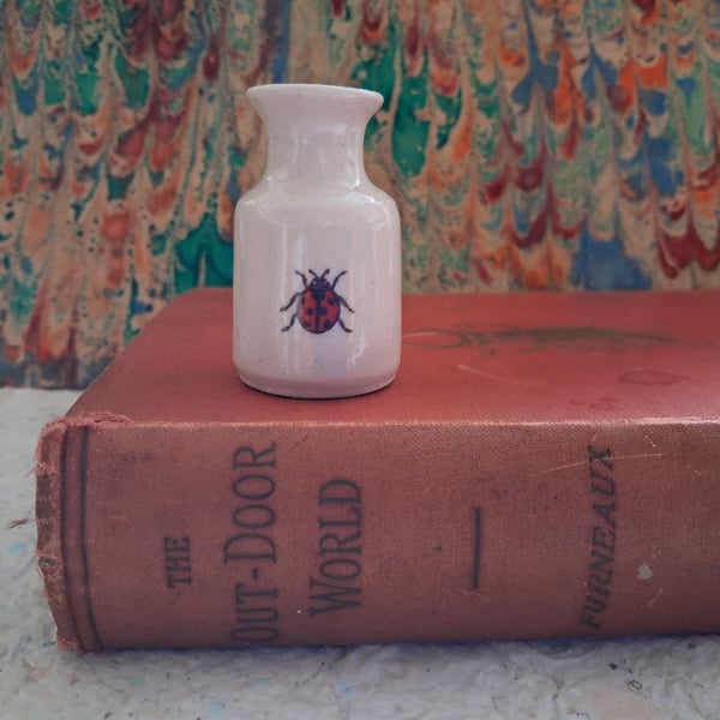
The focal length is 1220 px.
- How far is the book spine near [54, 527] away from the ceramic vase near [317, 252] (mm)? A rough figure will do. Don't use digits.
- Seventy-five millimetres.
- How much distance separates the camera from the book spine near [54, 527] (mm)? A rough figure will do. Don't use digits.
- Two hundred thirty-two millimetres.
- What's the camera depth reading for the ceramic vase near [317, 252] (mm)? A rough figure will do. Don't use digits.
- Two hundred forty-eight millimetres.
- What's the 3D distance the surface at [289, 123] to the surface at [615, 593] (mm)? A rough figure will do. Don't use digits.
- One hundred fifteen millimetres.
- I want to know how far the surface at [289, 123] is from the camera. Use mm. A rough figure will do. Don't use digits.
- Two hundred fifty-one millimetres.
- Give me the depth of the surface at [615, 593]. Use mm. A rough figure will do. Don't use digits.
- Two hundred forty-one millimetres.
